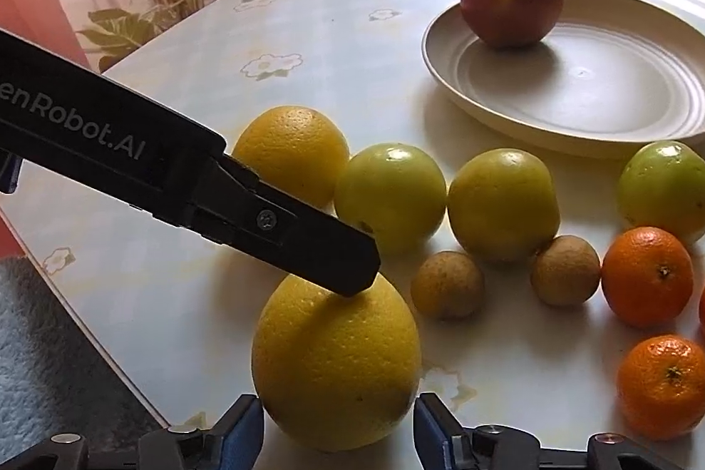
- Under the convention that brightness falls off with distance from the lens in a depth image, which object shows up more dimly, the green fruit at pixel column 393, row 189 or the lemon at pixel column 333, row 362?
- the green fruit
- For which would a laser rangefinder at the camera measure a longer light flight time: the green fruit at pixel column 393, row 189 or the lemon?
- the green fruit
- To centre the round beige plate at pixel column 622, row 76 in the shot, which way should the camera pan, left or right?
- right
